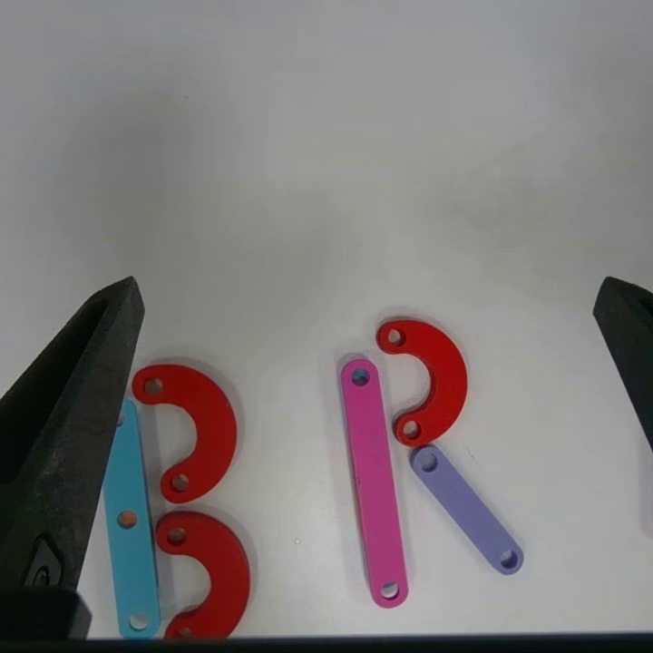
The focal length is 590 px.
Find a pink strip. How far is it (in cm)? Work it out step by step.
Position in the image: (367, 433)
Endpoints: (358, 359), (390, 606)
Size in pixels = √((390 − 358)² + (606 − 359)²) = 249 px
Physical size ≈ 13.2 cm
Depth = focal length × physical size ÷ size in pixels = 590 × 13.2 ÷ 249 = 31.3 cm
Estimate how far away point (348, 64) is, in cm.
32.6
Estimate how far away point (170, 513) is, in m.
0.297
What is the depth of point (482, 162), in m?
0.334
